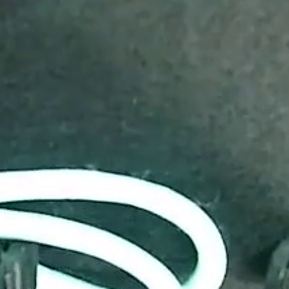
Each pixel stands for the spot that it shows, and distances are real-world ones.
Input: Quick check: how far is point (217, 275) from point (268, 81)? Roughly is fine. Don't use digits.
Output: five centimetres
Input: Where along the depth axis is point (268, 81), counting from the camera? Roughly is fine. Don't use digits.
Output: fourteen centimetres
Input: Could you tell me how far apart point (129, 80) and point (211, 247) really are? Roughly is fine. Don't use digits.
Output: four centimetres
Input: So how far away from us is point (168, 35) in this picture? Roughly is fine. Don't use digits.
Output: thirteen centimetres
Input: distance point (143, 179) and point (168, 35)
Roughly is fine. Don't use digits.
Output: four centimetres
Input: distance from camera to point (217, 275)? Roughly is fine. Don't use digits.
Output: fourteen centimetres
